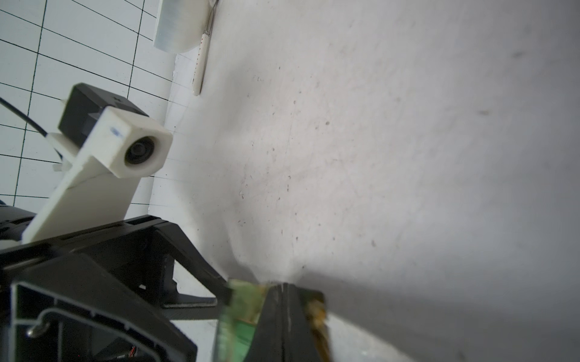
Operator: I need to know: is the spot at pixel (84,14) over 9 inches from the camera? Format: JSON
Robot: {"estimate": true}
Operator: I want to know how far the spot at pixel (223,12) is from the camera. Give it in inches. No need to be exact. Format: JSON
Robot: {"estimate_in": 10}
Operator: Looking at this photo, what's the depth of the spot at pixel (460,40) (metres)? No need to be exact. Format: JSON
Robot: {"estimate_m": 0.06}
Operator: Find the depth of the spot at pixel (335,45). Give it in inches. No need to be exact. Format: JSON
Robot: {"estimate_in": 4}
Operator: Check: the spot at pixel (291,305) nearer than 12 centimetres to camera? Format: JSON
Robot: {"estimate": true}
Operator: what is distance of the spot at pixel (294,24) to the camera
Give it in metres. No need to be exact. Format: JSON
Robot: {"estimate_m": 0.12}
